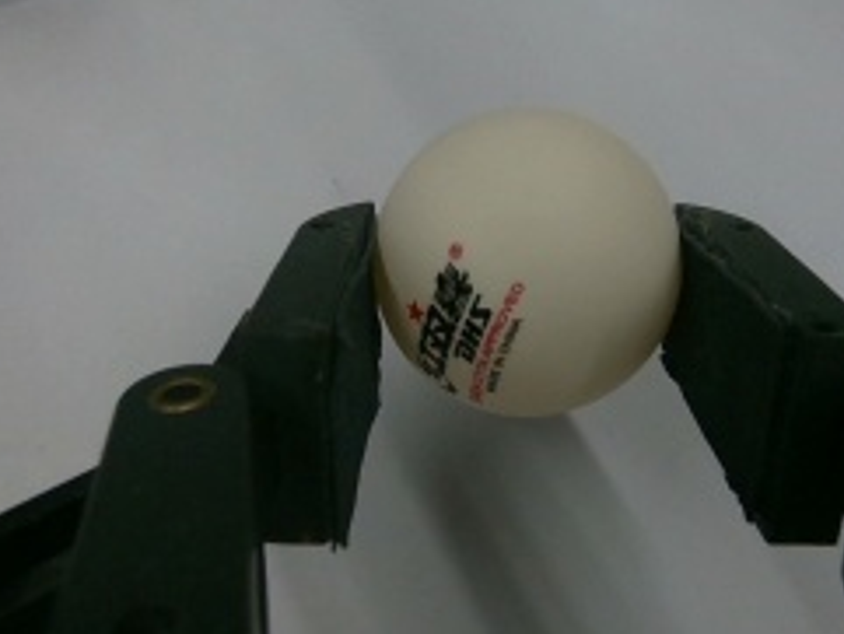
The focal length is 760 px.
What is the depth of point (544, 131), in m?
0.08
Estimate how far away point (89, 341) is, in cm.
13.1
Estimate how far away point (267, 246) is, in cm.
14.2
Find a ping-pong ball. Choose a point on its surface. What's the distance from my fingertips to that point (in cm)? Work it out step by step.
Where the fingertips would meet: at (521, 264), depth: about 11.2 cm
Ping-pong ball: at (527, 271), depth: about 7.0 cm
Ahead = object depth - fingertip depth = 7.0 - 11.2 = -4.2 cm
Right of the fingertips: about -0.3 cm
Down from the fingertips: about -0.2 cm
Distance = sqrt(ahead^2 + right^2 + down^2) = sqrt((-4.2)^2 + (-0.3)^2 + (-0.2)^2) = 4.2 cm
